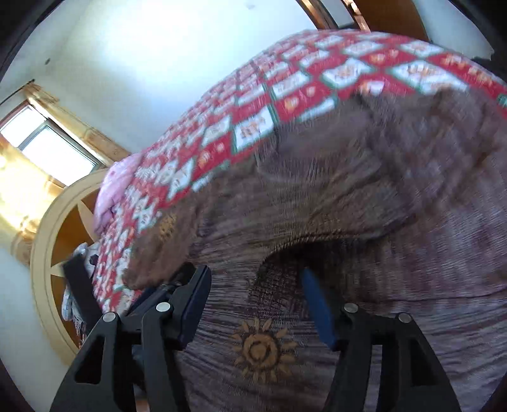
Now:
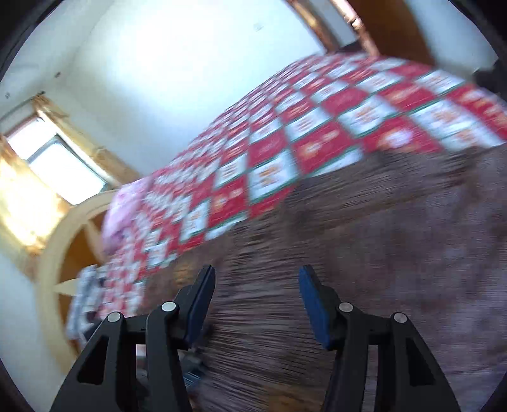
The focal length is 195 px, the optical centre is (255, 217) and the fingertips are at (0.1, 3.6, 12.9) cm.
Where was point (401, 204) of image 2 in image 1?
[375, 135]
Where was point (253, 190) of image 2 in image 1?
[235, 142]
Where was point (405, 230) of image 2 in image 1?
[379, 154]
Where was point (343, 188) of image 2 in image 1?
[319, 127]
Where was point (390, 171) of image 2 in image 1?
[365, 109]
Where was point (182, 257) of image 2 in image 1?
[167, 213]
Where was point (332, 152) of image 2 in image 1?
[312, 103]
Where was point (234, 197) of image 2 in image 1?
[216, 152]
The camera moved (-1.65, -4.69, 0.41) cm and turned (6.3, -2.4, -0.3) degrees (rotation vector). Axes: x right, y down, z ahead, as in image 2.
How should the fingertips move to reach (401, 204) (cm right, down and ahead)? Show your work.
In image 1: (375, 135)
Lens distortion: too large to triangulate
Estimated depth ≈ 13.6 cm
Right of the camera ≈ 12.8 cm
Down from the camera ≈ -1.1 cm
From the fingertips = (right, down, depth) - fingertips = (12.8, -1.1, 13.6) - (0.1, 3.6, 12.9) = (12.7, -4.7, 0.7) cm
Between the fingers? no
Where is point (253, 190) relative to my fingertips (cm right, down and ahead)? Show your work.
In image 1: (235, 142)
Lens distortion: too large to triangulate
Estimated depth ≈ 32.4 cm
Right of the camera = (x - centre x) · depth / focal length = (253 - 255) · 32.4 / 195 = -0.3 cm
Down from the camera = (y - centre y) · depth / focal length = (190 - 217) · 32.4 / 195 = -4.5 cm
From the fingertips = (right, down, depth) - fingertips = (-0.3, -4.5, 32.4) - (0.1, 3.6, 12.9) = (-0.4, -8.1, 19.5) cm
Between the fingers? no
